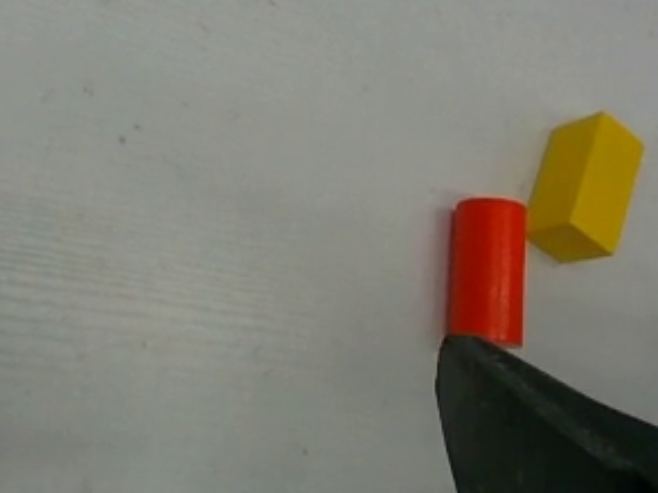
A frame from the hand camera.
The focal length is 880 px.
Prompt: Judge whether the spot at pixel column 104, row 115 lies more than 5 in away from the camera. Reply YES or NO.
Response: YES

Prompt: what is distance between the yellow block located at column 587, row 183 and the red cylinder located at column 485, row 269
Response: around 2.1 in

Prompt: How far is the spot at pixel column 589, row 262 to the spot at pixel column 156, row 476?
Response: around 7.8 in

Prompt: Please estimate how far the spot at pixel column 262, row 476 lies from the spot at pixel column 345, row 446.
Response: around 1.2 in

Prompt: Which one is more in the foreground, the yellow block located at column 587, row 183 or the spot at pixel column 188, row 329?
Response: the spot at pixel column 188, row 329

